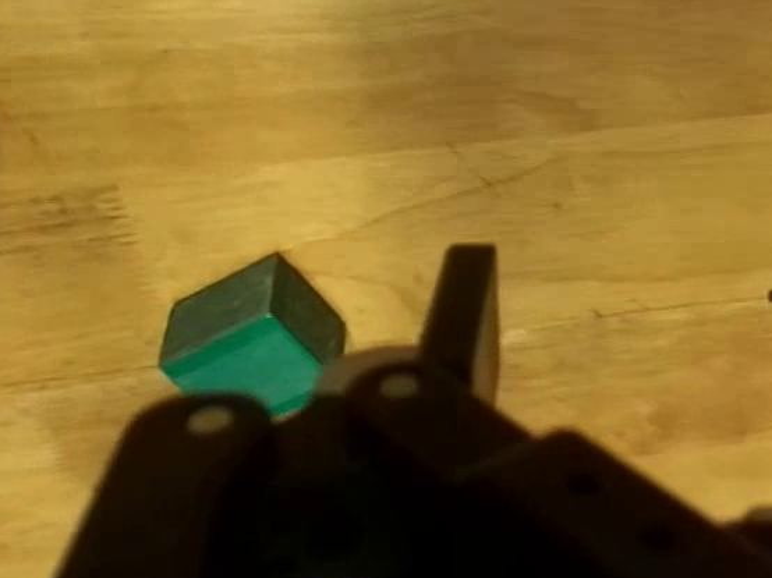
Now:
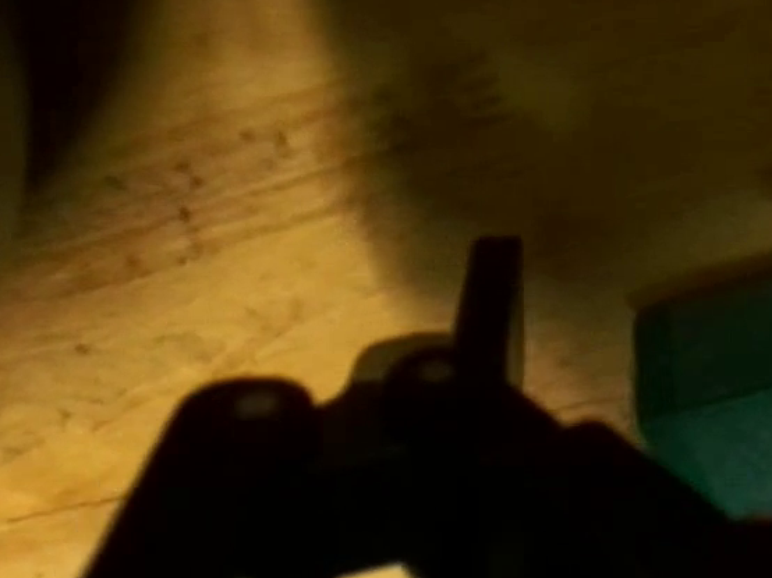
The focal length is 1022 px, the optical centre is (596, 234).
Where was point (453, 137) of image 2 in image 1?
[93, 222]
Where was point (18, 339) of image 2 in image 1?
out of view
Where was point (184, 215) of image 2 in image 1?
out of view
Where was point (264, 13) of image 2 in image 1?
out of view
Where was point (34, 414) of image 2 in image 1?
out of view
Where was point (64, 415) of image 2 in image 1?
out of view
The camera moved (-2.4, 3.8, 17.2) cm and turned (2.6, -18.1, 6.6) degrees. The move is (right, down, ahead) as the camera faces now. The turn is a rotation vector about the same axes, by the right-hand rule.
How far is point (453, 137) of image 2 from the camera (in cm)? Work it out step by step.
Match in image 1: (93, 222)
Lens distortion: small
With the camera's turn undone = (93, 222) rotated by (-2.6, 18.1, -6.6) degrees = (454, 303)
Parallax in y = 303 - 137 = 166 px
Pixels from centre = 303 - 234 = 69 px
Depth = (focal length * move down - pixels from centre * move ahead) / parallax = (1022 * 3.8 - 69 * 17.2) / 166 = (3883.6 - 1186.8) / 166 = 2696.8 / 166 = 16.2 cm
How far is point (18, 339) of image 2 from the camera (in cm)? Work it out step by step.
Match in image 1: out of view, so can't triangulate
Depth ≈ 18.6 cm
